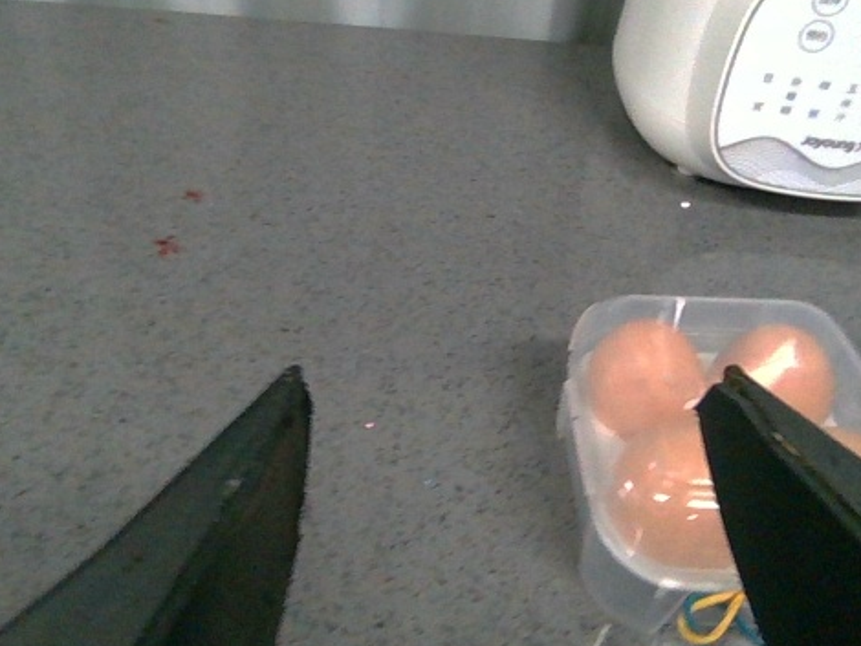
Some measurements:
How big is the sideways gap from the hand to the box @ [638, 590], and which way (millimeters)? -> right: 52 millimetres
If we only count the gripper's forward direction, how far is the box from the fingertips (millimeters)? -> 58 millimetres
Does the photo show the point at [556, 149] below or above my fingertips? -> above
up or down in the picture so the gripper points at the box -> down
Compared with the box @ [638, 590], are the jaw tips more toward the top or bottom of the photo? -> top
